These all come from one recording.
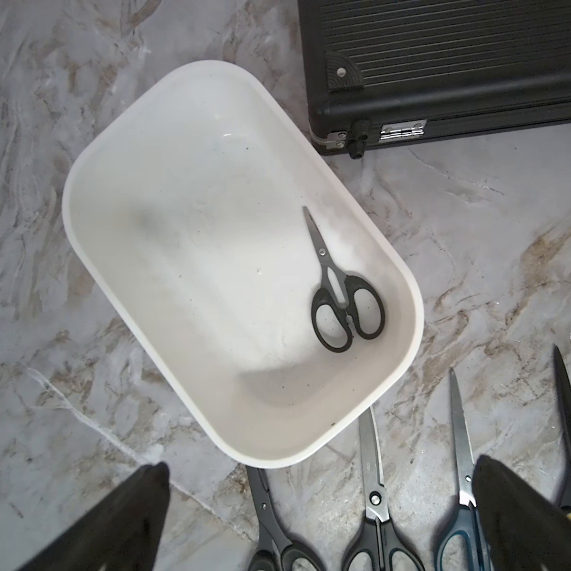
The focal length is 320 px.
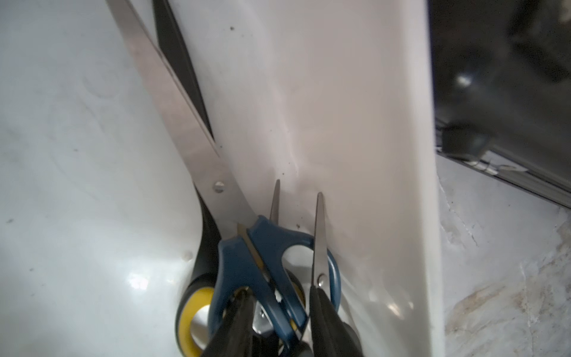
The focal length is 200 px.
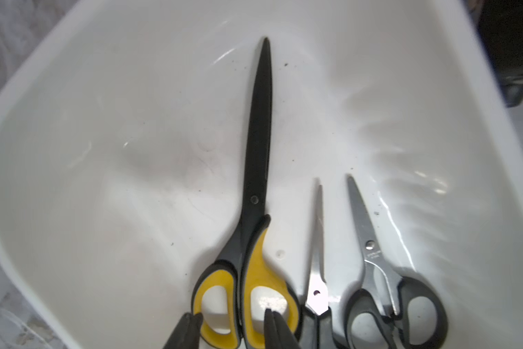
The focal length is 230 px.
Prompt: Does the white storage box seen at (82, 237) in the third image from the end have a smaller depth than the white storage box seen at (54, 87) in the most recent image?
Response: no

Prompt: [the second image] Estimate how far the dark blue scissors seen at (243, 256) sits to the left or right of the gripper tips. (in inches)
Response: left 0.6 in

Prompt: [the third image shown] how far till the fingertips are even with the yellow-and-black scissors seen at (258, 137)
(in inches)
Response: about 2.4 in

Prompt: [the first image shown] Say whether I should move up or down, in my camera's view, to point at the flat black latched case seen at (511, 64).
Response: up

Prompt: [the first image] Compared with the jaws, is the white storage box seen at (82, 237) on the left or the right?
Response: left

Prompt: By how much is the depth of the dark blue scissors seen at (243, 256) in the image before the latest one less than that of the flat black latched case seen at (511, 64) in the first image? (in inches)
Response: 5.0 in

